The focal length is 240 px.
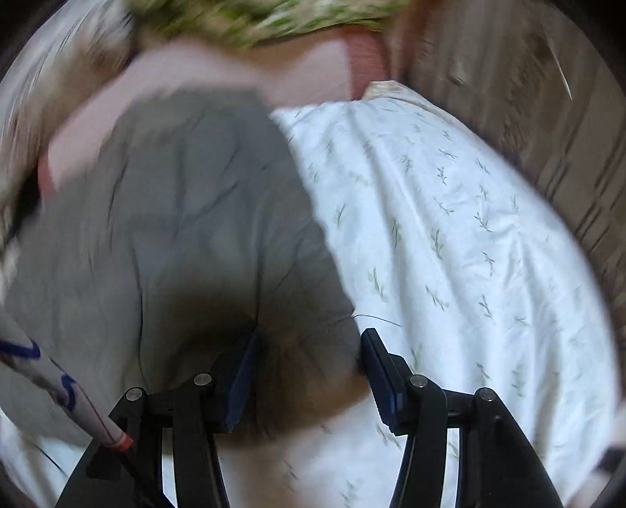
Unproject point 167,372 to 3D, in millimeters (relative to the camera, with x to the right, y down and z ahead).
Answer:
(-65, 52, 84)

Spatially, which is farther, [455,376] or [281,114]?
[281,114]

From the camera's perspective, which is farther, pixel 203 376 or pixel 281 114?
pixel 281 114

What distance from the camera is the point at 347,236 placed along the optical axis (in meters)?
0.214

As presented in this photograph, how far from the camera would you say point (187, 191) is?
123 mm

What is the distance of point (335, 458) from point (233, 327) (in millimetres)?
125

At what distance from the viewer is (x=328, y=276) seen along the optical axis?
111 mm

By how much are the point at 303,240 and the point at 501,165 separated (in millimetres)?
347

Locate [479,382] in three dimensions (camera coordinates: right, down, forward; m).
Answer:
(0.125, 0.092, 0.129)

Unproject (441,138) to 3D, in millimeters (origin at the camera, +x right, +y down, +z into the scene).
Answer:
(185, -170, 287)

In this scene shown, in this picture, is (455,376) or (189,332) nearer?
(189,332)

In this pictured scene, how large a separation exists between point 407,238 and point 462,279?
0.060m

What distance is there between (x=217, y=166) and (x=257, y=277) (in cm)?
8.0

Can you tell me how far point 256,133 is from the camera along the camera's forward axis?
0.159 metres

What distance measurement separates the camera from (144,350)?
8.5 cm

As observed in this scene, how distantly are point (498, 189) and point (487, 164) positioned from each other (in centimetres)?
5.2

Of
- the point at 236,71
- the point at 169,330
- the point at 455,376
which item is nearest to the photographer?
the point at 169,330

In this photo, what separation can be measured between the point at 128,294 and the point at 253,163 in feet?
0.346

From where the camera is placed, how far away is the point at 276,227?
120 millimetres

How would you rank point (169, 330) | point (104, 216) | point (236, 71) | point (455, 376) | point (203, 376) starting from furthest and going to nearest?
point (236, 71), point (455, 376), point (104, 216), point (169, 330), point (203, 376)

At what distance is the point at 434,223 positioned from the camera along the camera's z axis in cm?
20.9

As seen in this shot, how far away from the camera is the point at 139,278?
0.327 feet

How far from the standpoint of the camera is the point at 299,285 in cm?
10.7
